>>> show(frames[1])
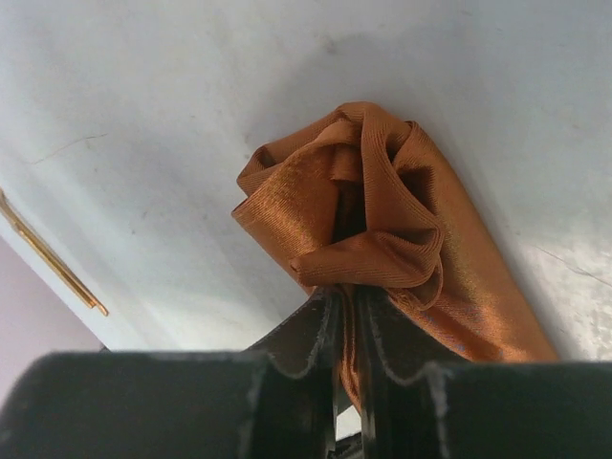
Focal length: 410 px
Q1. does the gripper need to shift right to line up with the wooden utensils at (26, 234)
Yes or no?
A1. no

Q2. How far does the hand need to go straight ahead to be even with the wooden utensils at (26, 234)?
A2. 169 millimetres

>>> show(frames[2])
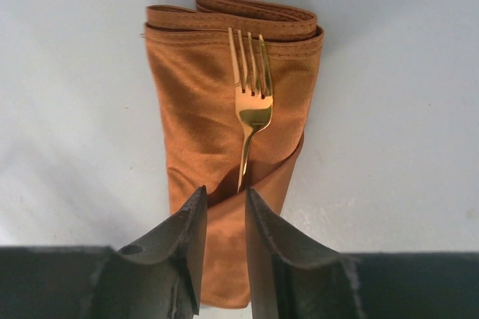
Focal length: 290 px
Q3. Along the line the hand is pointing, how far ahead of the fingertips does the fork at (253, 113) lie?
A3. 37 millimetres

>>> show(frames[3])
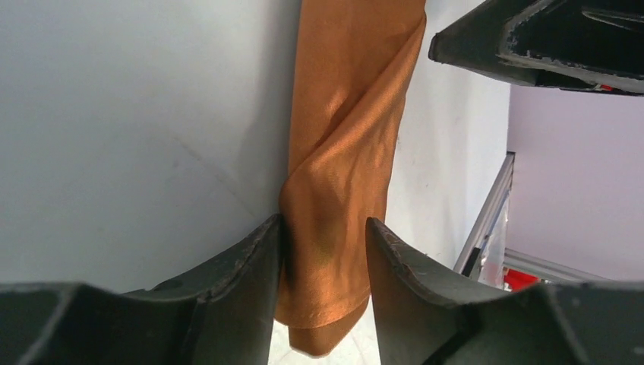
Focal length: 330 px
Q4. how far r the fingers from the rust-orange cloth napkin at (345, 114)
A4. 50 millimetres

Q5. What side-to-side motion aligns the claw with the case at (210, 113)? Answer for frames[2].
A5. left by 9 millimetres

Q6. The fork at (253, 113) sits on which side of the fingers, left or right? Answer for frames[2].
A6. right

